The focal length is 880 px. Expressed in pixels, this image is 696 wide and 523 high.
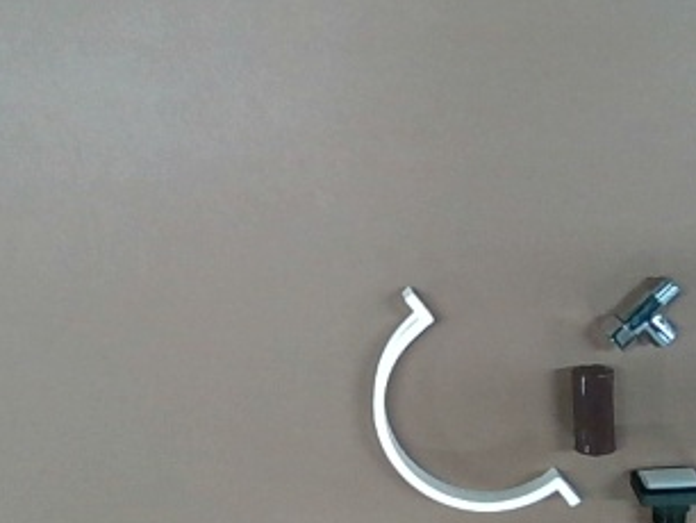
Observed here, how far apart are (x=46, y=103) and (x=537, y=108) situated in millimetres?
354

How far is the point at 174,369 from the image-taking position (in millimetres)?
662

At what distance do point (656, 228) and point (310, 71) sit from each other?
270 mm

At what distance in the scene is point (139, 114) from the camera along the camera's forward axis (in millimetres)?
641

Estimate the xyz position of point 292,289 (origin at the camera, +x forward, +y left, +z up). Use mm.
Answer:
(650, 41, -21)

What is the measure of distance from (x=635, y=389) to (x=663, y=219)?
0.126 m

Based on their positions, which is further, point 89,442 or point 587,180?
point 89,442

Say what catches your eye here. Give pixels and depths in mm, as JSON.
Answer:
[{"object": "white arc clip", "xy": [419, 476], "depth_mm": 643}]

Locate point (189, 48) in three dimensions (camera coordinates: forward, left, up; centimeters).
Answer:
(63.3, 11.3, 15.2)

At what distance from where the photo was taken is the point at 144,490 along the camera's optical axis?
675 millimetres

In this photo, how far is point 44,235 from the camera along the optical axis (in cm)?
65.5

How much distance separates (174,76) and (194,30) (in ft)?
0.115

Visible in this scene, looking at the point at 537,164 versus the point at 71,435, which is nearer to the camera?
the point at 537,164

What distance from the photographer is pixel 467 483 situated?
2.169ft

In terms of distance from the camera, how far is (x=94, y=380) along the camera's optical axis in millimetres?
666

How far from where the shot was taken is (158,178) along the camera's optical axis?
0.646 m

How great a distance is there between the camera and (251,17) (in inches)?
24.75
